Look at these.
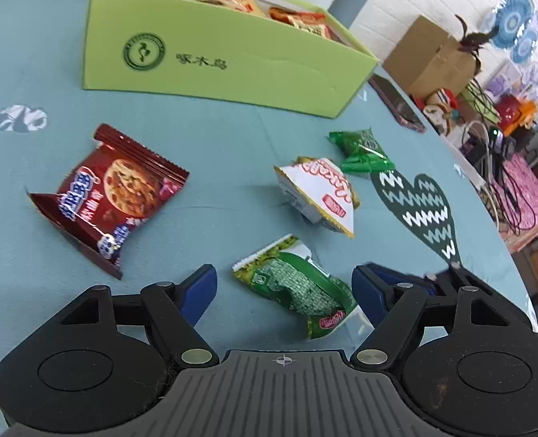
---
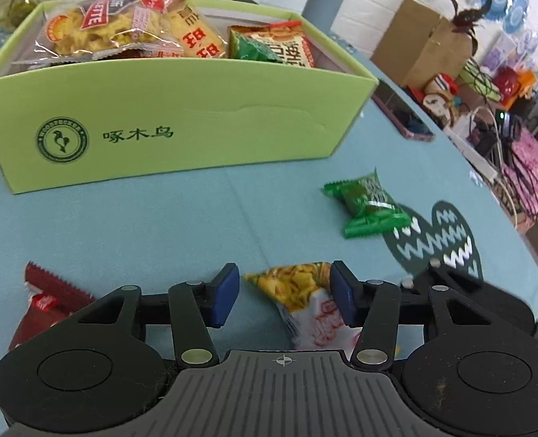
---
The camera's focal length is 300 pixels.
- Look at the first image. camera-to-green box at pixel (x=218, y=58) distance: 0.224 m
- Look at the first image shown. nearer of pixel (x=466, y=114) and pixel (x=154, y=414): pixel (x=154, y=414)
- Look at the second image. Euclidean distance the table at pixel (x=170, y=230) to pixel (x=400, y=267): 0.178 m
